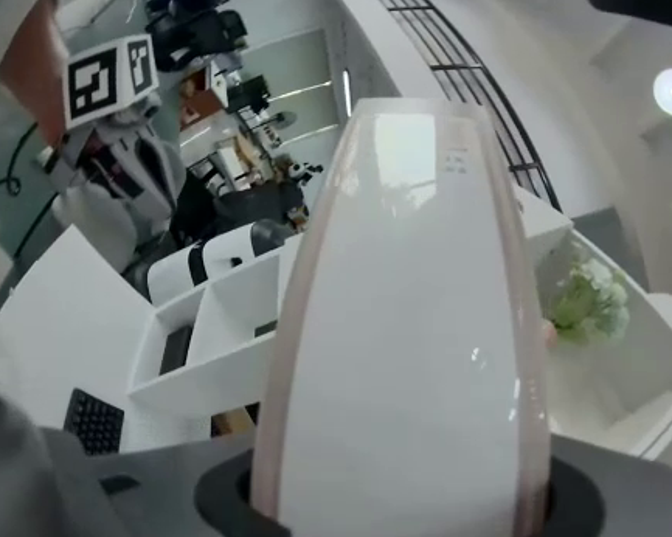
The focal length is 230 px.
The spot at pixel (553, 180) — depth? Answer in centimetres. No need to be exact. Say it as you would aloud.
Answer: one hundred ninety-eight centimetres
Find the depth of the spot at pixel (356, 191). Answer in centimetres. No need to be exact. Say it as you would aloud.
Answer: ten centimetres
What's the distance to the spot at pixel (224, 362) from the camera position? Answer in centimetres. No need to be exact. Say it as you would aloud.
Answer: forty-six centimetres
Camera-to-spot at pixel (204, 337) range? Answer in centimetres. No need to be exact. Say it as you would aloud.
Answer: fifty-five centimetres
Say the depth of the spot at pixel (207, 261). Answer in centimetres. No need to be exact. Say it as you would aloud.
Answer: one hundred twenty-seven centimetres
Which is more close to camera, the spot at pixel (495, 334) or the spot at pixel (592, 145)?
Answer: the spot at pixel (495, 334)
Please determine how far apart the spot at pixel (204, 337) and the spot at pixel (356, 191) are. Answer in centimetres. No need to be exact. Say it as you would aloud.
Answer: fifty-nine centimetres
